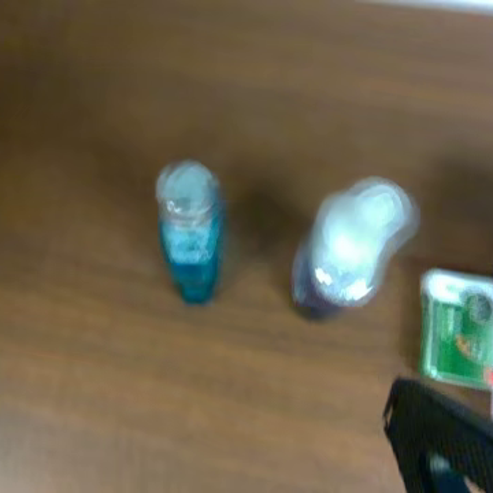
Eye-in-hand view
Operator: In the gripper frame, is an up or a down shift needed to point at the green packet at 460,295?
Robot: down
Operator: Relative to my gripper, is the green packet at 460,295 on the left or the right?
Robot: right
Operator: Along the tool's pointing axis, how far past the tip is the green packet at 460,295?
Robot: 245 mm
